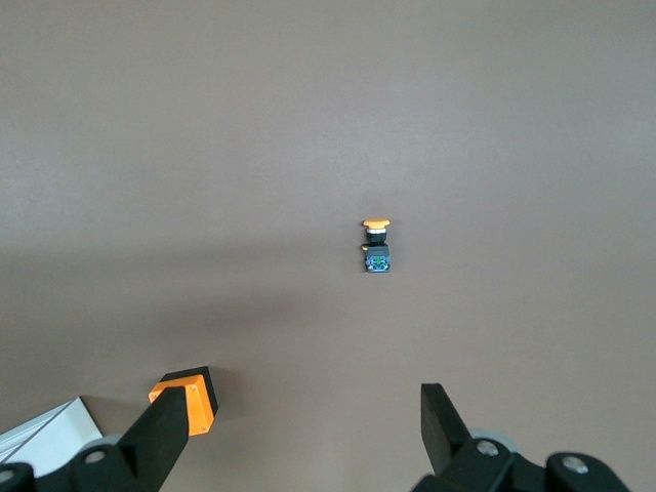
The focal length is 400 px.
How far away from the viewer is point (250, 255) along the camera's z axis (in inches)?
23.93

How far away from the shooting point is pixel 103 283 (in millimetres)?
607

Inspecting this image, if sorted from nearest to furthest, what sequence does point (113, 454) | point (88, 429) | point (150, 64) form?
point (113, 454) < point (150, 64) < point (88, 429)

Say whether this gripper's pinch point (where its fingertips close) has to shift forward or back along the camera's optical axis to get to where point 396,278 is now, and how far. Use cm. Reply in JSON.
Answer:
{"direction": "forward", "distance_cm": 45.5}

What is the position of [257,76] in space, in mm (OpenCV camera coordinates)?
(-105, -248, 572)

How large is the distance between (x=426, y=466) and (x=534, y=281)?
35.7 cm

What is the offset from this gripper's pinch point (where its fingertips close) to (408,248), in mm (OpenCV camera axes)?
(131, -58, 449)

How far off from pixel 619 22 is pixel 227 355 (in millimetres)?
774

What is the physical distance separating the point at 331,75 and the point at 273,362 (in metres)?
0.447

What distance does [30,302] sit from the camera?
0.607 m

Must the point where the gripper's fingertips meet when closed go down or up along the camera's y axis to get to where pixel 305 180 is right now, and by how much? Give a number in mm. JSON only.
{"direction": "up", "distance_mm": 160}

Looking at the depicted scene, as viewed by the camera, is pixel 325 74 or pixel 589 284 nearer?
pixel 325 74

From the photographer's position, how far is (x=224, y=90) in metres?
0.574

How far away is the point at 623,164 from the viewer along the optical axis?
605mm

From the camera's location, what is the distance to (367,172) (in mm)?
596

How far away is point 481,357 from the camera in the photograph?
0.640 m

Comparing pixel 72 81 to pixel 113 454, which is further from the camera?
pixel 72 81

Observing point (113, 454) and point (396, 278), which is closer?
point (113, 454)

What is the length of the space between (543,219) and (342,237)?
0.314 meters

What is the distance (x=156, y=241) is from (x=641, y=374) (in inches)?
31.98

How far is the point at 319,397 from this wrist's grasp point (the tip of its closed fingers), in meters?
0.511

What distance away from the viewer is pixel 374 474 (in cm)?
66.2

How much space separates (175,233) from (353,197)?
27.4 centimetres

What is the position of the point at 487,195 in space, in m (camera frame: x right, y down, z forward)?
(0.241, -0.080, 0.606)

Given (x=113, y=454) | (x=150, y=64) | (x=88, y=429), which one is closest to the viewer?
(x=113, y=454)

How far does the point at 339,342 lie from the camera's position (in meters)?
0.630

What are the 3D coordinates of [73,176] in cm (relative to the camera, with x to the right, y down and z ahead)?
(-38.2, -10.5, 58.4)
